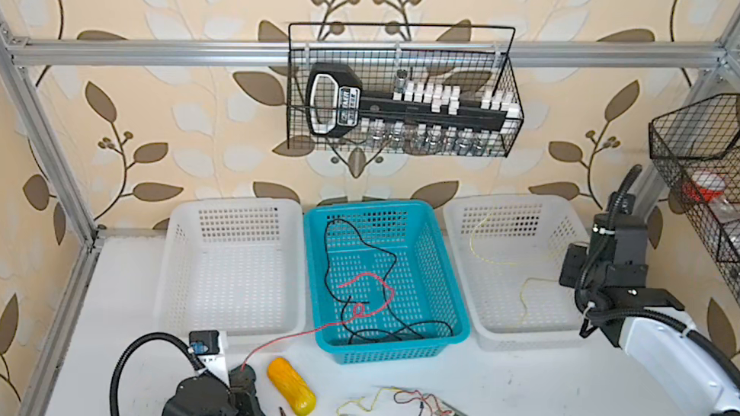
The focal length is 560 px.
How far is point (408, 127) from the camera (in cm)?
88.9
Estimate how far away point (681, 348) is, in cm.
55.9
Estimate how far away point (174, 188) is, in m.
1.177
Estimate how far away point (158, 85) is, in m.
0.997
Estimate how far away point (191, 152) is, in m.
1.102
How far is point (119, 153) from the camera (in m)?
1.110
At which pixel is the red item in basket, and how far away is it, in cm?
(691, 190), 83.1 cm
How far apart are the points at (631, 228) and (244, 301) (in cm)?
69.2
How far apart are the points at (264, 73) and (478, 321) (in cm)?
56.4
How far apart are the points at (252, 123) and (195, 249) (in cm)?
30.5
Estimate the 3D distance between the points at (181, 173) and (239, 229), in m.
0.162
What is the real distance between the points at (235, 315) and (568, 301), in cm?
64.7
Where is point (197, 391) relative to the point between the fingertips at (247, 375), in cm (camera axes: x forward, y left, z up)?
-20.5, 2.8, 1.4
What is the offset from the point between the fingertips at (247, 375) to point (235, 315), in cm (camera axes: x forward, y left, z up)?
28.2, 6.1, 7.5
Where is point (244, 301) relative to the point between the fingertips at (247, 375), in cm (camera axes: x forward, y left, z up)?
30.1, 4.5, 10.1
